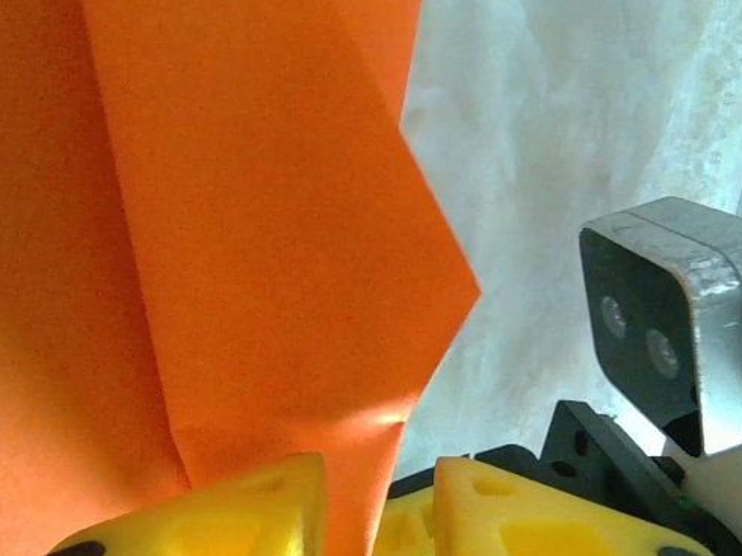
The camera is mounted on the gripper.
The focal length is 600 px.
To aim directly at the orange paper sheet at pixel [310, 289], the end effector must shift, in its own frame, up.
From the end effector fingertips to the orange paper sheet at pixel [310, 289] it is 3 centimetres.
